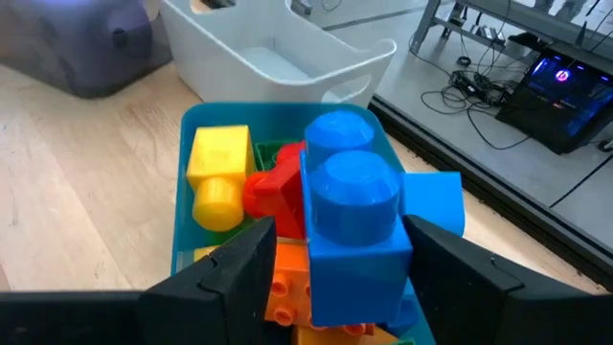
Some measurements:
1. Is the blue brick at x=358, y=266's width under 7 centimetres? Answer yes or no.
yes
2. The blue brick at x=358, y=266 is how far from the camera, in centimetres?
9.1 centimetres
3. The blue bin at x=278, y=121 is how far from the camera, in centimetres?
21.3 centimetres
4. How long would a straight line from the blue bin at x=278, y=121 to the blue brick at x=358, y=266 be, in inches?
5.6 inches
